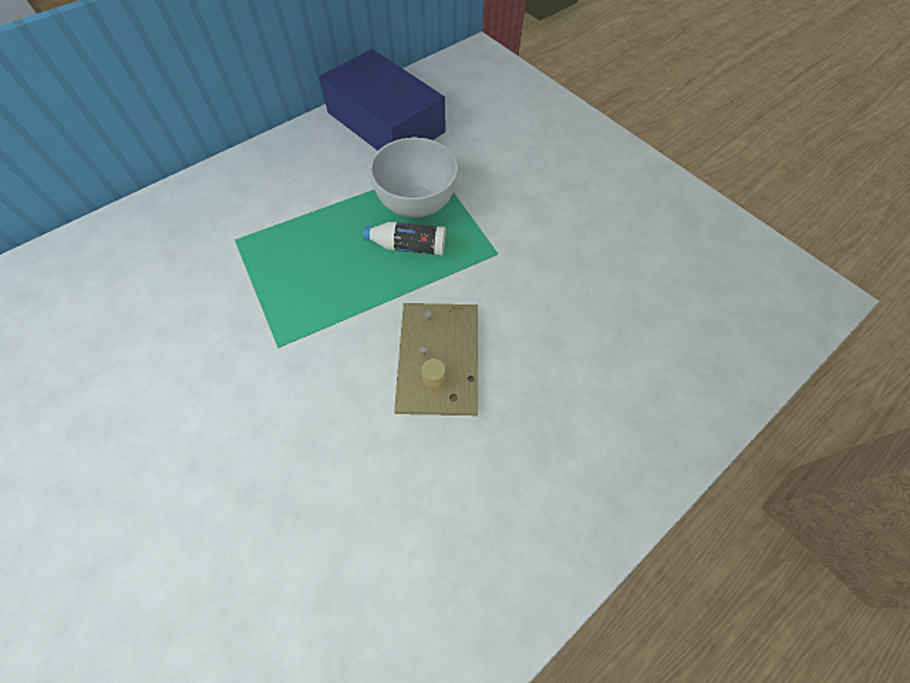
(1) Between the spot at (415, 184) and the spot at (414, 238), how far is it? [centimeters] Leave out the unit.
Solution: 19.6
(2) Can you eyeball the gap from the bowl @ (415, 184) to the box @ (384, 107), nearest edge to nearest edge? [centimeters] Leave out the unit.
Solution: 4.1
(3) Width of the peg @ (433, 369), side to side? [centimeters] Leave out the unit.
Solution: 4.0
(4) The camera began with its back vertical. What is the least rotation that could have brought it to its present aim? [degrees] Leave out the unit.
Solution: 62
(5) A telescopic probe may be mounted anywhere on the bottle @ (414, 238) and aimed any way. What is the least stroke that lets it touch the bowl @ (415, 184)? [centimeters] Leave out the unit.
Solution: 2.0
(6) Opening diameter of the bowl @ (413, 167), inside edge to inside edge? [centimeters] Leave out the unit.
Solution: 16.8
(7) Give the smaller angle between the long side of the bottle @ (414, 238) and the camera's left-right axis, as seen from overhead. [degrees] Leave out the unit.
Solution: 7
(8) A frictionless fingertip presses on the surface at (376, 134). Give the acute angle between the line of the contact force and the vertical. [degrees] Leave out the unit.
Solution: 90
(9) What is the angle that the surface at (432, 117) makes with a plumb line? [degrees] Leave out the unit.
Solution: 0
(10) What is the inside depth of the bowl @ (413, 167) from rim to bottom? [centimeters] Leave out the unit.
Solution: 9.1
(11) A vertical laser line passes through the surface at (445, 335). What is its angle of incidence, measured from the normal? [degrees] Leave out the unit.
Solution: 0
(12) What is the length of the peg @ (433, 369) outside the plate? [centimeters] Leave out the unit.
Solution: 3.1
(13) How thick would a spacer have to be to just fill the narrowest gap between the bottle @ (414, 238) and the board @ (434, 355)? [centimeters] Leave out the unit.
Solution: 11.2
